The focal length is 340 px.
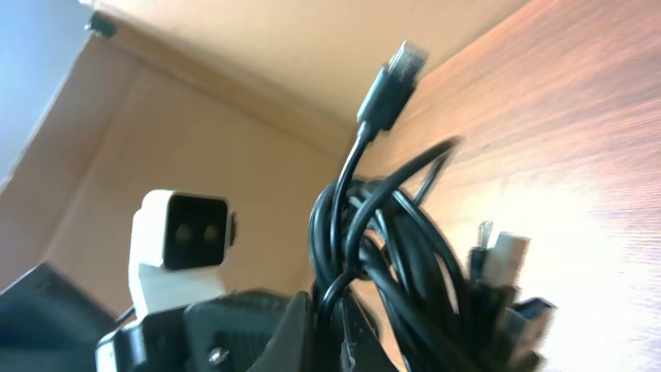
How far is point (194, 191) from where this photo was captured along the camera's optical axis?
860 millimetres

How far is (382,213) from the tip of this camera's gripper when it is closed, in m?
0.03

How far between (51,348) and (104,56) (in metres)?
0.90

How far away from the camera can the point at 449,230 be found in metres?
0.43

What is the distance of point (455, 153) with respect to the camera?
0.49 meters

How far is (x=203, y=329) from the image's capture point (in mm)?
153

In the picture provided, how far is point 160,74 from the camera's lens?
0.89m

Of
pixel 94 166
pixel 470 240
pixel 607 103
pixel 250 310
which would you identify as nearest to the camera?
pixel 250 310

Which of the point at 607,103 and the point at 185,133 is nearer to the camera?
the point at 607,103

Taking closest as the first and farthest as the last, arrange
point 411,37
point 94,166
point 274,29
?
point 411,37, point 274,29, point 94,166

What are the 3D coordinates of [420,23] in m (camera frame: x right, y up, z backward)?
(0.166, 0.287, -0.592)

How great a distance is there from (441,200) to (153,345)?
1.343ft

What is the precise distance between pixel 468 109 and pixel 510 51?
9.4cm

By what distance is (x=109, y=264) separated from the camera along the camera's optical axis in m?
0.78

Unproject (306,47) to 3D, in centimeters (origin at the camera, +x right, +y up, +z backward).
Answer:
(-4.8, 31.4, -75.9)

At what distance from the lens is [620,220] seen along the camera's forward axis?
0.25 meters

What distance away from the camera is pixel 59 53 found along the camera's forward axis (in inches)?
32.68

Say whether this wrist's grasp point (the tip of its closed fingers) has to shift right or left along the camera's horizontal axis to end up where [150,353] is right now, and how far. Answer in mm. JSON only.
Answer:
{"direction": "left", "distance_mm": 77}

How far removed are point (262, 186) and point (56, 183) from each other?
481 millimetres

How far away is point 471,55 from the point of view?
0.56 m

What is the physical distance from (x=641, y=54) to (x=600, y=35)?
0.196ft

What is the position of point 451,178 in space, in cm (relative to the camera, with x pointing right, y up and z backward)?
(17.6, 1.0, -47.4)

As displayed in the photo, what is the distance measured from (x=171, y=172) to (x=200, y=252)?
0.74 metres

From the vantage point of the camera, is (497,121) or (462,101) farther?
(462,101)

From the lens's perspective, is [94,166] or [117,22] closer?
[94,166]

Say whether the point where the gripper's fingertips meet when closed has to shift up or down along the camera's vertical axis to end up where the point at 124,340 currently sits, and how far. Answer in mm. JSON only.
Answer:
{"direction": "down", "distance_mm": 35}

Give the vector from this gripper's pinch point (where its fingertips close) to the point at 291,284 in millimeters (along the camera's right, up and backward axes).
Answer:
(-94, -230, -797)
